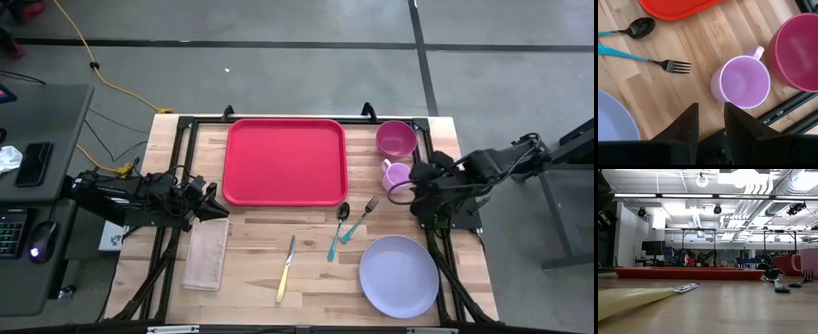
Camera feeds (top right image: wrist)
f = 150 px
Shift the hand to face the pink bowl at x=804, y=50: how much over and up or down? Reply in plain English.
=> Before approaching the pink bowl at x=804, y=50, the arm must first move 0.234 metres right and 0.007 metres up.
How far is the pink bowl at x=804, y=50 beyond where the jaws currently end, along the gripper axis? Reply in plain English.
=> Moving straight along its axis, the tool tip reaches the level of the pink bowl at x=804, y=50 after 0.242 metres.
